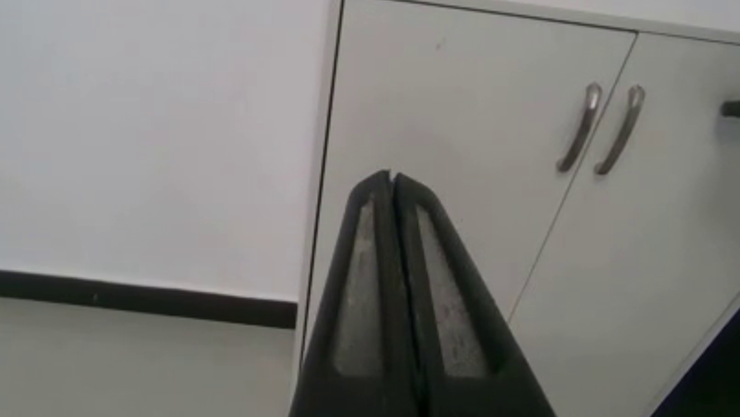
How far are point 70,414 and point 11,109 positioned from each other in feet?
1.47

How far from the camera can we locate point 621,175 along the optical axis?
1.778 ft

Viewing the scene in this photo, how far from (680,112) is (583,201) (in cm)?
10.8

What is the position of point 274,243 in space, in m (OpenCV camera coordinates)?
(-0.150, 0.054, 0.931)

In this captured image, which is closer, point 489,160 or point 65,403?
point 489,160

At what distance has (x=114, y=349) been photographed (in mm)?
957

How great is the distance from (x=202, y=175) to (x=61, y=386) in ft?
1.32

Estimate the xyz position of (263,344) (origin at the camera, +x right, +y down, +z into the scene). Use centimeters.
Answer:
(-18.2, 23.0, 100.8)

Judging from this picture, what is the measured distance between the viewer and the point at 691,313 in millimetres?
658

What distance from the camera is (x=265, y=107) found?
0.78 metres

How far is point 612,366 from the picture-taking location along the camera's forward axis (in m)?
0.72

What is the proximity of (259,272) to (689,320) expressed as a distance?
1.997ft

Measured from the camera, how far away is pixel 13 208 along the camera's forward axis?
88.3cm

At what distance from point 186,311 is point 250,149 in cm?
35.3

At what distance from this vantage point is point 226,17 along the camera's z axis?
0.71 meters

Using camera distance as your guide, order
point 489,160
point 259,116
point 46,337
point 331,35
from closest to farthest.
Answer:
1. point 331,35
2. point 489,160
3. point 259,116
4. point 46,337

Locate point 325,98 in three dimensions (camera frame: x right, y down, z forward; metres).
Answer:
(-0.035, -0.085, 0.467)

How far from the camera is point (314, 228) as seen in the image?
0.56m

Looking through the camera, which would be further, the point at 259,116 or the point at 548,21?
the point at 259,116

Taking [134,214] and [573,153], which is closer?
[573,153]

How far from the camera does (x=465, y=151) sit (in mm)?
517

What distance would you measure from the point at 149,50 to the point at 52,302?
51.9 cm

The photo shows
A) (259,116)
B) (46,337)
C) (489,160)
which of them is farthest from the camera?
(46,337)
